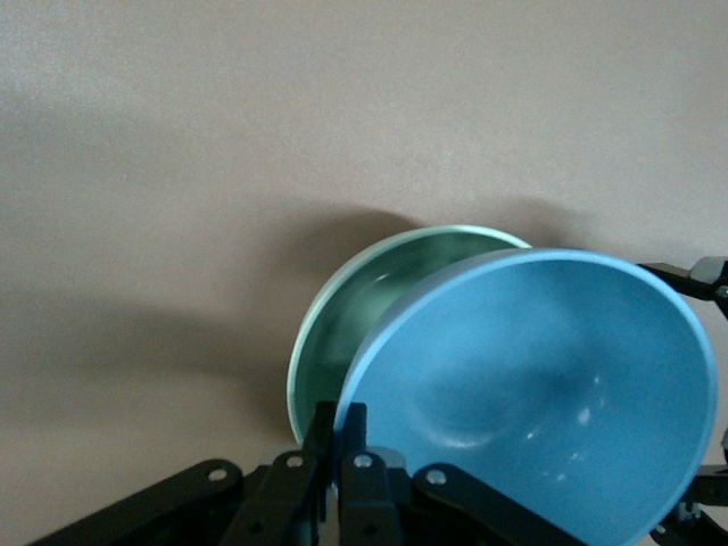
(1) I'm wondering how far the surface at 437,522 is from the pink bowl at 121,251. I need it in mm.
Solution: I can't tell, because I don't see any pink bowl.
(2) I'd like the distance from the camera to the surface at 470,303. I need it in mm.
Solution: Roughly 177 millimetres.
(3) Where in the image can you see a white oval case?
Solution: This photo doesn't show any white oval case.
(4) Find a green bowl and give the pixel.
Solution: 342,330
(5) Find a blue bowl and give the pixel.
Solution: 545,387
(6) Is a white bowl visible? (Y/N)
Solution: N
